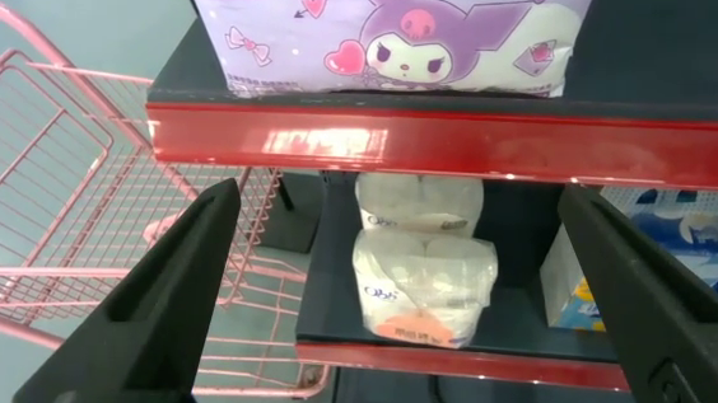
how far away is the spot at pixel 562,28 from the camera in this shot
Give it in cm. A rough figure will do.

20

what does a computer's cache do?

It keeps frequently used data close at hand so it can be accessed faster.

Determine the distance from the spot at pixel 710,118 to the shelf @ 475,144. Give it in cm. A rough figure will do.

13

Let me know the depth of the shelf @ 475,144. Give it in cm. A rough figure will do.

24

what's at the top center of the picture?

a purple package with a cartoon character

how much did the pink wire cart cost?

can't tell from the photo

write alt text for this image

A gripper reaches toward a red-edged black shelf holding packaged rolls, with a pink wire cart alongside.

